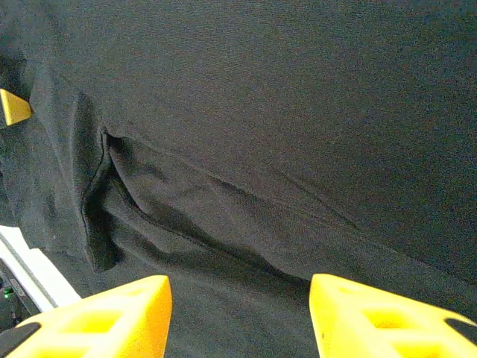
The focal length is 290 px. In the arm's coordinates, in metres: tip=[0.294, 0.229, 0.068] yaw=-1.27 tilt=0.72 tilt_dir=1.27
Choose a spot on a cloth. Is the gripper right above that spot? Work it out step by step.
Cloth: at (237, 149)
Spot straight below the gripper: (307, 247)
Error right in the picture ~ -0.039 m
Error up in the picture ~ 0.047 m
Picture right, in the arm's axes = (cos(yaw), sin(yaw)) = (cos(-1.27), sin(-1.27)) = (0.296, -0.955)
Picture up, in the arm's axes = (-sin(yaw), cos(yaw)) = (0.955, 0.296)
Move = error right * picture right + error up * picture up = -0.039 * (0.296, -0.955) + 0.047 * (0.955, 0.296) = (0.033, 0.051) m
Goal = tip + move = (0.294, 0.229) + (0.033, 0.051) = (0.327, 0.280) m
Distance to move = sqrt(0.033**2 + 0.051**2) = 0.061 m
Lined up (within 0.02 m)? 0.061 >= 0.02, so no
